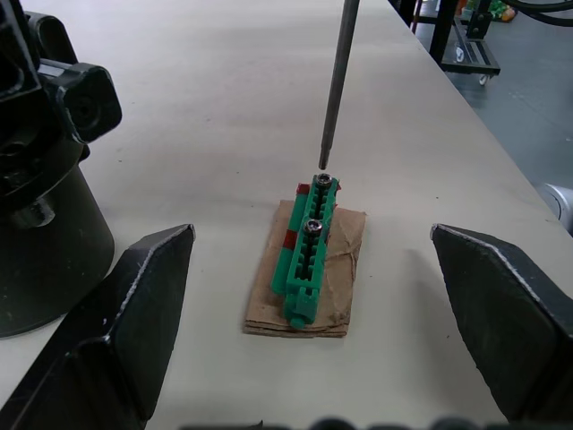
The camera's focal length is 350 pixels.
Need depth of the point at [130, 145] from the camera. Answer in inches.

5.9 inches.

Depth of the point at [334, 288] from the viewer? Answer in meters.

0.097 meters.

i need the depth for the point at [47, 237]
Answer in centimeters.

8.1 centimeters.

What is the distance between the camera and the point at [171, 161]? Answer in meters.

0.142 meters.

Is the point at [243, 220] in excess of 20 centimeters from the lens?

Nope.

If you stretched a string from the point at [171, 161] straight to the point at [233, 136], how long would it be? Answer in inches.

1.2 inches.

